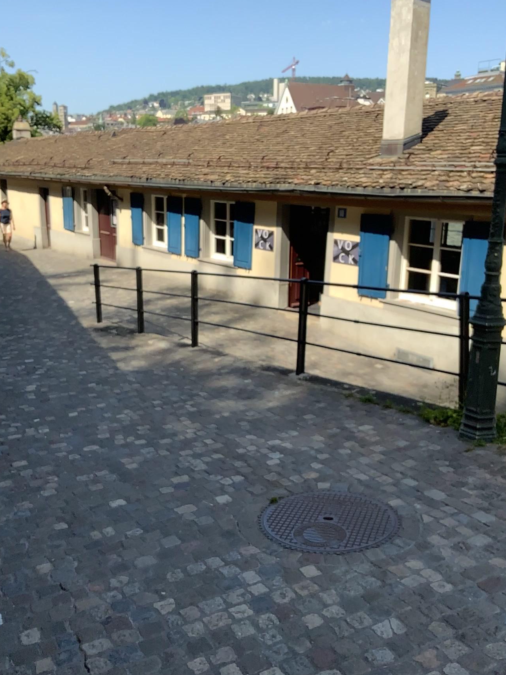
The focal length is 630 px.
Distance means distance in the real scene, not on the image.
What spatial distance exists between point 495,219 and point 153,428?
9.55 ft

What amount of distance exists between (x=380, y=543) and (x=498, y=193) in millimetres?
2364

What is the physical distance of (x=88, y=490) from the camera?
381cm

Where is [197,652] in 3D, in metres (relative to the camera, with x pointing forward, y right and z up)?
(2.33, -0.20, -1.15)

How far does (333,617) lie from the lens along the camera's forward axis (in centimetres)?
248

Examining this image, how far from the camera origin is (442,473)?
3835 mm

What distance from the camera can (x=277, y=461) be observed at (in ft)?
13.8

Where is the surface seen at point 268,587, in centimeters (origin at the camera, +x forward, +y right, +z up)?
(270, 7, -106)

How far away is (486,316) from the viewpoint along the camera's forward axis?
4.27 meters

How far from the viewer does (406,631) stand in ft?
7.77

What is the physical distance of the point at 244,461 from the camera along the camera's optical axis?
4.22 m

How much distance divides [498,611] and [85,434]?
128 inches

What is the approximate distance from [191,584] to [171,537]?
1.49 ft

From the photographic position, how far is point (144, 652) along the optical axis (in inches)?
92.3

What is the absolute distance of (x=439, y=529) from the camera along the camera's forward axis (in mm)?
3133

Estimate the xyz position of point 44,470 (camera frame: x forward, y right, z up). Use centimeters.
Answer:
(417, -136, -87)

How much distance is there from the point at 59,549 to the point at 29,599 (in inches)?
16.5
